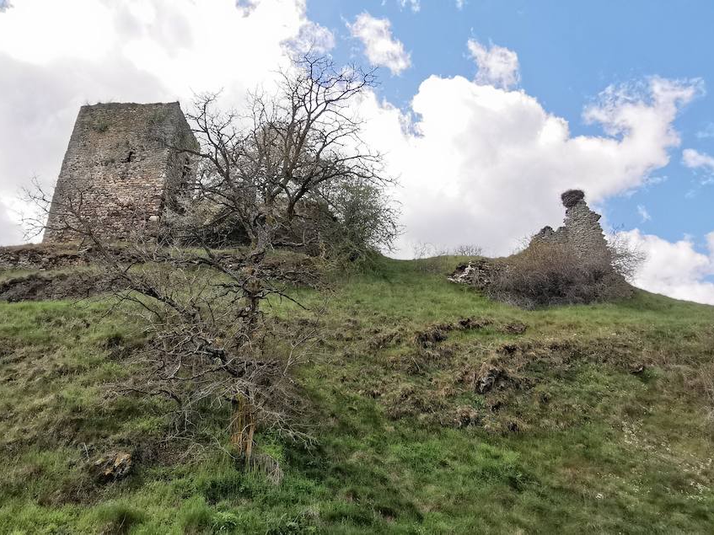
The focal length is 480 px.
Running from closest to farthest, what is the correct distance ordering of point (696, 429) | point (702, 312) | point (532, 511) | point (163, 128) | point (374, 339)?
point (532, 511) < point (696, 429) < point (374, 339) < point (702, 312) < point (163, 128)

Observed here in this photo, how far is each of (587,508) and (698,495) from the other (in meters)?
2.16

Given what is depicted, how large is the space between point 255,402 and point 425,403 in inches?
178

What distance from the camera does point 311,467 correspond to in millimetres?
8613

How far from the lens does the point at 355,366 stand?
42.7 feet

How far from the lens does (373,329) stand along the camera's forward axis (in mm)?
15661

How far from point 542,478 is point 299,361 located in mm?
5519

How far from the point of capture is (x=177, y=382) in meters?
9.21

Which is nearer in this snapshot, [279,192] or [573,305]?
[279,192]

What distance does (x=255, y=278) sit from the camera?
29.3 feet

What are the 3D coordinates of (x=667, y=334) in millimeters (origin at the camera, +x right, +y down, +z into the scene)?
(9973, 2168, 15372)

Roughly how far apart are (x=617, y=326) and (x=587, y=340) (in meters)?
2.39

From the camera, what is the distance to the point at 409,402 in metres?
11.3

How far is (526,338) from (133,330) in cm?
1161

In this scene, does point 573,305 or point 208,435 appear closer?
point 208,435

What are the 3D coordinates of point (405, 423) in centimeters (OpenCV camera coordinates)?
(107, 345, 1060)

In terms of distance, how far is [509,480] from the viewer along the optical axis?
28.8ft

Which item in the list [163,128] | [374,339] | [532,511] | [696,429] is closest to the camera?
[532,511]

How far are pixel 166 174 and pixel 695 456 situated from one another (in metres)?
22.3

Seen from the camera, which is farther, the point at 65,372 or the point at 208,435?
the point at 65,372

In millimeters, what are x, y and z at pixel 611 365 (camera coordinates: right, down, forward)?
(7091, 2722, 13324)

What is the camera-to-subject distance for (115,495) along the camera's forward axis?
286 inches

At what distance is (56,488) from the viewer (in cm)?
735
